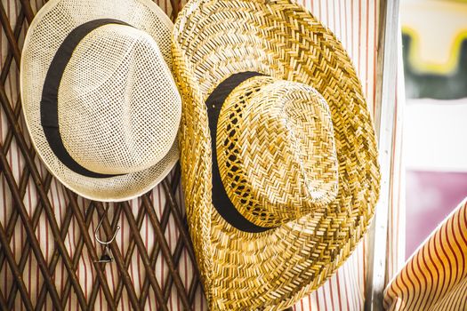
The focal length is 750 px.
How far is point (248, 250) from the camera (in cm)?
94.2
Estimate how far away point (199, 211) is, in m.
0.844
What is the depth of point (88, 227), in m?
0.935
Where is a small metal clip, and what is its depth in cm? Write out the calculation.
Position in the image: (106, 243)
Edges: (105, 211), (106, 262)
Span in the image = √((106 − 105)² + (262 − 211)²) = 51 px
Actual span ≈ 6.5 cm
Depth = focal length × actual span / span in the image = 750 × 6.5 / 51 = 95.6 cm
